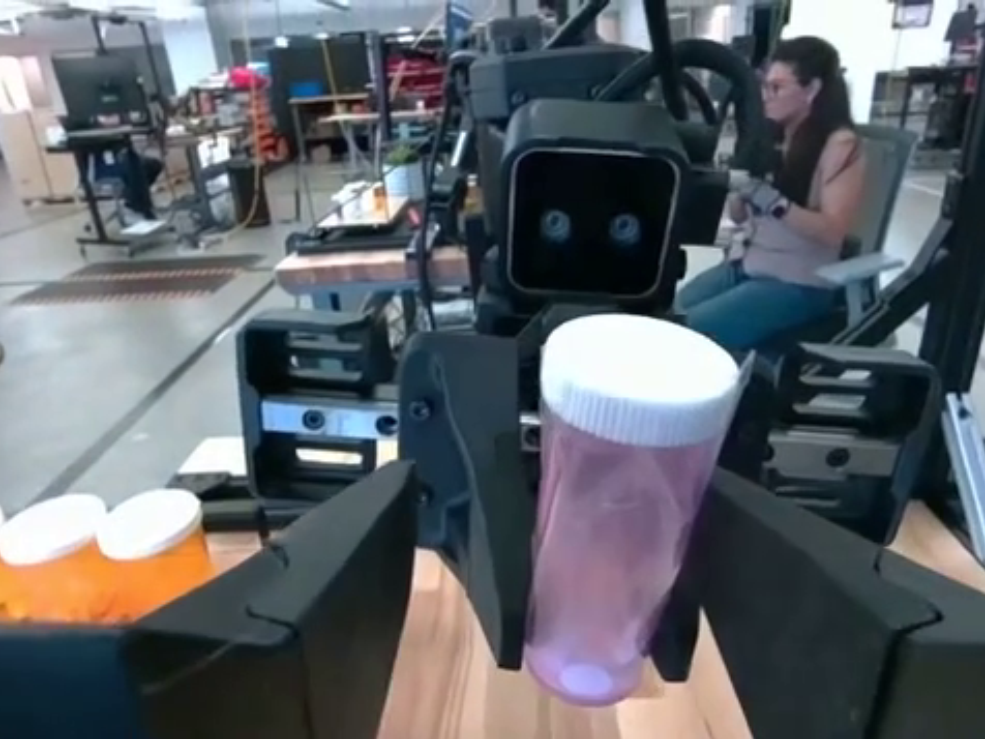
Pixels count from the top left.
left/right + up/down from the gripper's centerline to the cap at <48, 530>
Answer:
The offset is 22.2 centimeters left and 11.8 centimeters down.
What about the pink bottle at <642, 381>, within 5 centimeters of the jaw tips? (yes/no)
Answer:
Yes
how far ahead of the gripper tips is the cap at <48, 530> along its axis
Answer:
It's 17.0 centimeters.
